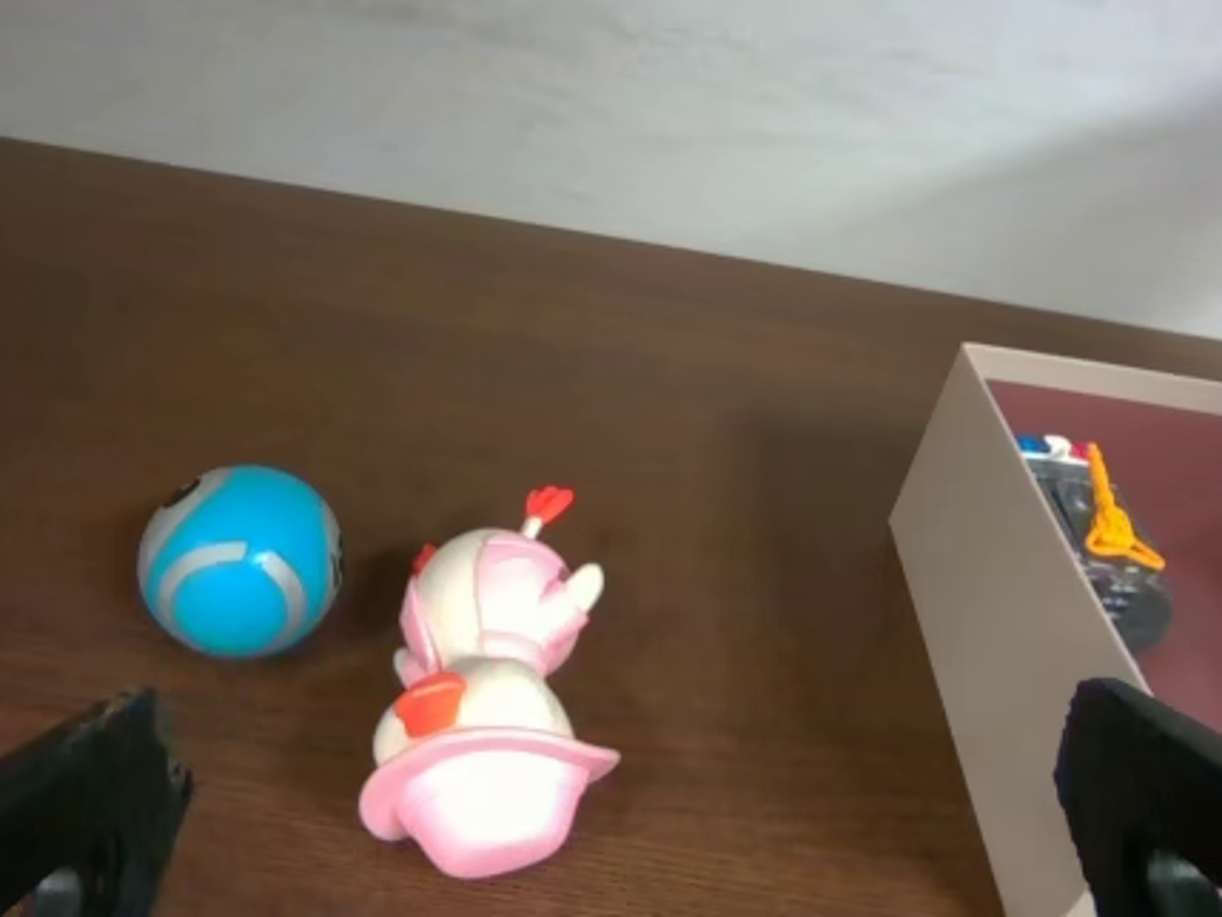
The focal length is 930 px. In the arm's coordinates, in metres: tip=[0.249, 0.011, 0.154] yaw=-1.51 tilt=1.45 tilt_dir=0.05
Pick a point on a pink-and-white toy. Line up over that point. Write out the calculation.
Pink-and-white toy: at (485, 773)
Where the gripper would land: below the image
Error right in the image ≈ -0.015 m
Error up in the image ≈ 0.080 m
Image right, in the arm's axes = (cos(yaw), sin(yaw)) = (cos(-1.51), sin(-1.51)) = (0.061, -0.998)
Image up, in the arm's axes = (-sin(yaw), cos(yaw)) = (0.998, 0.061)
Move = error right × image right + error up × image up = -0.015 × (0.061, -0.998) + 0.080 × (0.998, 0.061) = (0.079, 0.020) m
Target = tip + move = (0.249, 0.011) + (0.079, 0.020) = (0.328, 0.031) m
Distance to move = √(0.079² + 0.020²) = 0.081 m
Lined up before the move (within 0.02 m)? 0.081 ≥ 0.02, so no
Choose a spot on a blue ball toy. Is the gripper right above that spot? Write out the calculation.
Blue ball toy: at (243, 536)
Where the gripper would land: below the image
Error right in the image ≈ -0.095 m
Error up in the image ≈ 0.140 m
Image right, in the arm's axes = (cos(yaw), sin(yaw)) = (cos(-1.51), sin(-1.51)) = (0.061, -0.998)
Image up, in the arm's axes = (-sin(yaw), cos(yaw)) = (0.998, 0.061)
Move = error right × image right + error up × image up = -0.095 × (0.061, -0.998) + 0.140 × (0.998, 0.061) = (0.134, 0.103) m
Target = tip + move = (0.249, 0.011) + (0.134, 0.103) = (0.383, 0.114) m
Distance to move = √(0.134² + 0.103²) = 0.169 m
Lined up (within 0.02 m)? 0.169 ≥ 0.02, so no
